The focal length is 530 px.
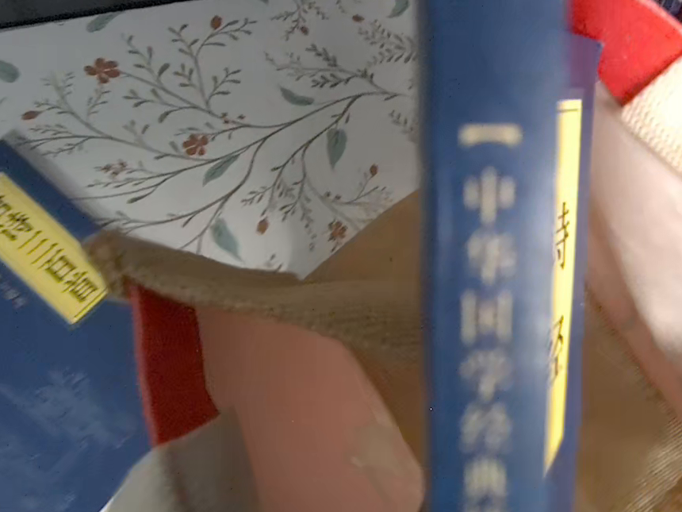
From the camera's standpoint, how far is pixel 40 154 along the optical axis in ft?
1.233

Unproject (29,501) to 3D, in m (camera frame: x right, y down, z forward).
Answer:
(-0.147, 0.112, 0.318)

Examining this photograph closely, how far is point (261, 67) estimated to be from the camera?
1.324 ft

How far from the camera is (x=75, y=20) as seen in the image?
0.402 m

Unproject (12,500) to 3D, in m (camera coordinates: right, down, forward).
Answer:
(-0.154, 0.111, 0.318)

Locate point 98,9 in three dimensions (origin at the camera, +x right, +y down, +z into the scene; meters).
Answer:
(-0.167, -0.168, 0.424)

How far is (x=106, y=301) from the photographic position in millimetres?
345

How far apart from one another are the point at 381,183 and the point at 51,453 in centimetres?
23.2

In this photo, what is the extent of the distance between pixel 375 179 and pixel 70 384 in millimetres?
208

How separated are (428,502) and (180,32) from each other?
1.347 ft

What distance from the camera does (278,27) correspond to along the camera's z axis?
0.415 m

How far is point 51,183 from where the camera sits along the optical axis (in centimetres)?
36.1

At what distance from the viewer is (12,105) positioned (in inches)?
15.06

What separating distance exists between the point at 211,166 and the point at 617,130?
28.7 cm

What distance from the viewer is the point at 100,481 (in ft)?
1.056

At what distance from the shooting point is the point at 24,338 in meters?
0.338

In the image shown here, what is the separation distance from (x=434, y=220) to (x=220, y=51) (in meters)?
0.394
